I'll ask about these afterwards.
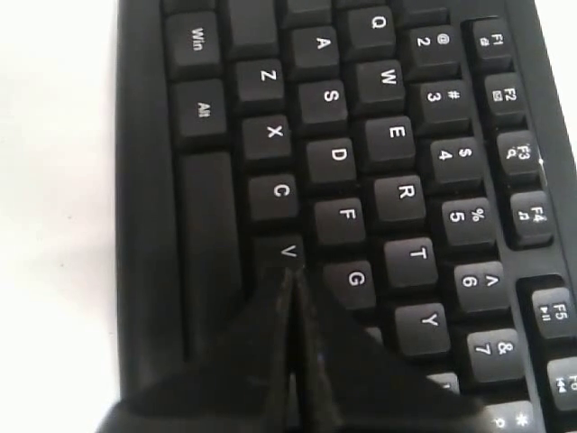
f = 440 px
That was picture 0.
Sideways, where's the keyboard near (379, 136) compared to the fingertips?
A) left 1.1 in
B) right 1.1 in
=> B
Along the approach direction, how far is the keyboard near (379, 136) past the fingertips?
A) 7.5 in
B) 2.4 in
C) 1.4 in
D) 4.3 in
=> C
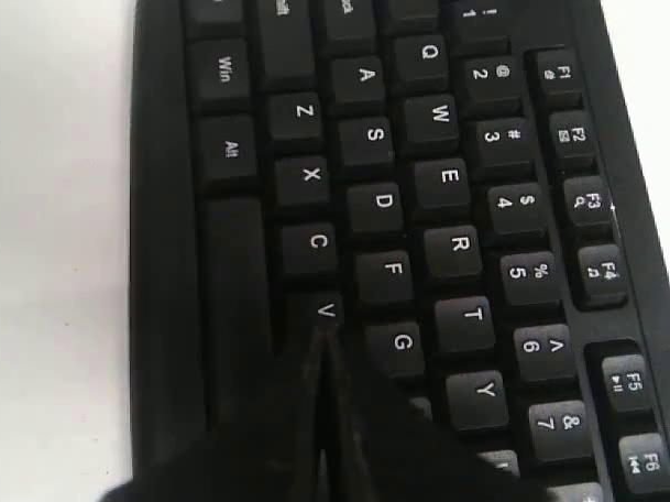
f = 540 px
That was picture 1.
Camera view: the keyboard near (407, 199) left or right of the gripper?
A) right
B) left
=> A
